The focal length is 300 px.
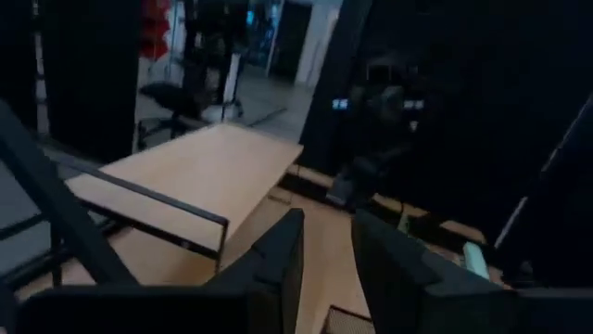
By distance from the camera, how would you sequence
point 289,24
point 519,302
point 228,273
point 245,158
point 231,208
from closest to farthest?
point 519,302
point 228,273
point 231,208
point 245,158
point 289,24

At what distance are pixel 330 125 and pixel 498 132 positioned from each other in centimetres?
47.3

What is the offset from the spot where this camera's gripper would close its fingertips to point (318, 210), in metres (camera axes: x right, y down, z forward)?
(0.037, 0.078, 0.616)

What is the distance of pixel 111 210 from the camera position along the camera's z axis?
31.9cm

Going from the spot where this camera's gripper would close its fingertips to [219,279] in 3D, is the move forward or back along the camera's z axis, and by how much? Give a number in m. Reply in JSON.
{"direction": "back", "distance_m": 0.051}

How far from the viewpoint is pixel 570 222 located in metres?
0.747

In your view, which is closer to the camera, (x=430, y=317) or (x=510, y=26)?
(x=430, y=317)

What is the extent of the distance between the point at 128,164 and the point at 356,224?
39.9 centimetres

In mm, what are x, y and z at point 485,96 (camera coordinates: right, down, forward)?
(514, -201, 818)

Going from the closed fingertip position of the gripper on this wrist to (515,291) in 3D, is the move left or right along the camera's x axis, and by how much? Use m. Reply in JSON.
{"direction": "right", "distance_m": 0.017}

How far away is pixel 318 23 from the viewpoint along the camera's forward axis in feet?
13.092

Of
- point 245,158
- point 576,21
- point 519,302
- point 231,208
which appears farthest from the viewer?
point 576,21

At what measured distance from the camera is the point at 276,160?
55.7 centimetres

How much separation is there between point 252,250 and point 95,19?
2050 millimetres

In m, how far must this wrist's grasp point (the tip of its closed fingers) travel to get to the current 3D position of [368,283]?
0.028

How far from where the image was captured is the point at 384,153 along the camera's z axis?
69.5 centimetres

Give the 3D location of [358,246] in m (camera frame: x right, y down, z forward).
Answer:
(0.019, 0.024, 0.096)

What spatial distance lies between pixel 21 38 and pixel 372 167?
7.492 ft

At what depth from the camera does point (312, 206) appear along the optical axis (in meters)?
0.738

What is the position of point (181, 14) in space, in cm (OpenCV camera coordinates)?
(-115.9, -153.3, 293.4)

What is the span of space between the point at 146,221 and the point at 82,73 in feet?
6.349

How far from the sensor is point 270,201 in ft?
2.311

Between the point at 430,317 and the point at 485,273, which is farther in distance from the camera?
the point at 485,273

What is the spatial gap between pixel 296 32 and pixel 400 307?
173.89 inches

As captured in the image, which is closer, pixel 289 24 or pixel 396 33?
pixel 396 33

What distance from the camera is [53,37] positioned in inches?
68.75

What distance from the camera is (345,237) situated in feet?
2.120
